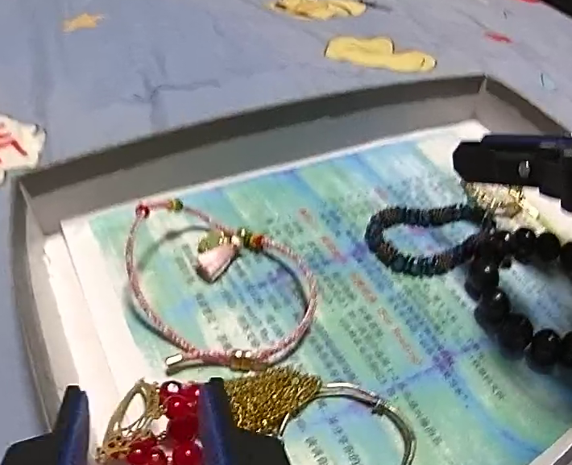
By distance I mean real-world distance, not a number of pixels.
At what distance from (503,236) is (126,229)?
17.4cm

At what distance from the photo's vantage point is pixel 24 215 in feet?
0.578

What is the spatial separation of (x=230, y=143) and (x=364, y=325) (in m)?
0.103

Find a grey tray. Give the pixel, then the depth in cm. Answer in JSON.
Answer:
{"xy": [30, 261], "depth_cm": 16.4}

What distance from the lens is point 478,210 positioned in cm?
24.5

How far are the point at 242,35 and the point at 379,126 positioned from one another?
7.35 inches

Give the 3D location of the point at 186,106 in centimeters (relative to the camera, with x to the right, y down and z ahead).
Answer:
(-5.9, -7.8, 29.6)

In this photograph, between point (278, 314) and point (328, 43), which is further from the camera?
point (328, 43)

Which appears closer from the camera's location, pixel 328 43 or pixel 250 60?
pixel 250 60

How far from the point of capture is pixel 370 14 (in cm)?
50.2

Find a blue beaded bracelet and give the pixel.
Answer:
(420, 241)

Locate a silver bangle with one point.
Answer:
[396,454]

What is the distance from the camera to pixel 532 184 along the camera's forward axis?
0.591 feet

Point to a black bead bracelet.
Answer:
(549,301)

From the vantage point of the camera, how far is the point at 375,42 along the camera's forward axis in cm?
42.5

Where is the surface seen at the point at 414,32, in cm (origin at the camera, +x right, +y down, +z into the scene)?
(14.2, -20.2, 47.3)

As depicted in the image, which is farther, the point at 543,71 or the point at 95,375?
the point at 543,71

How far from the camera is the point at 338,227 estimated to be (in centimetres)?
22.5

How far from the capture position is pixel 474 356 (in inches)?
7.21

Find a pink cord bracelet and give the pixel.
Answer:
(219,289)

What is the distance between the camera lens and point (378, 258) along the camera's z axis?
0.702ft

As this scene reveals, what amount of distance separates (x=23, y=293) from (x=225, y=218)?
99 millimetres
